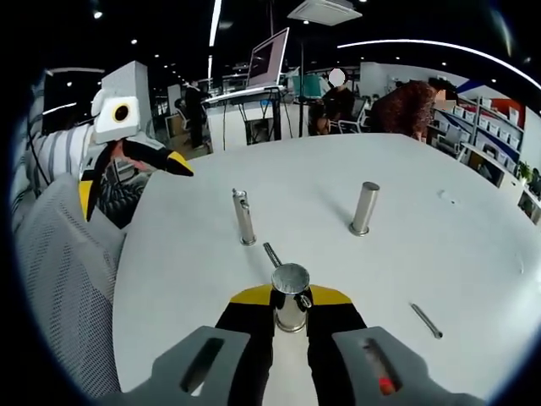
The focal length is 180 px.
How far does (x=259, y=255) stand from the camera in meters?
0.187

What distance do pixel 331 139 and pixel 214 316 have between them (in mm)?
580

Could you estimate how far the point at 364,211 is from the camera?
0.611 ft

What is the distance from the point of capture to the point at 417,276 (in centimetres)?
14.5

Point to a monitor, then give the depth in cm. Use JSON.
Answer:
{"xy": [270, 58], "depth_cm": 50.6}

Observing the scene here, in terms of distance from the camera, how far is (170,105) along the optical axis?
3361 mm

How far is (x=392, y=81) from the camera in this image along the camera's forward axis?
11.474ft

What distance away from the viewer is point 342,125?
1923 mm

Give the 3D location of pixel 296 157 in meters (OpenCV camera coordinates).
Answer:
(0.034, -0.118, 0.417)

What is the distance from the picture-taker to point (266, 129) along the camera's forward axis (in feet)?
7.797

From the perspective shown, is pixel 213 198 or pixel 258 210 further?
pixel 213 198

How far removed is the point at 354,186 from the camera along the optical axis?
0.988ft

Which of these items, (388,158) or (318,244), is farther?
(388,158)

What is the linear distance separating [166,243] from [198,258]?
2.45 inches

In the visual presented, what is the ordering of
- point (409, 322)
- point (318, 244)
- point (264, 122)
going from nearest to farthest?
1. point (409, 322)
2. point (318, 244)
3. point (264, 122)

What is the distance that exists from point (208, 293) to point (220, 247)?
2.41 inches

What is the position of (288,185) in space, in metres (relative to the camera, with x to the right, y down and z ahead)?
(0.012, -0.037, 0.307)

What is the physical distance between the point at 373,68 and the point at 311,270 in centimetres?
616.2
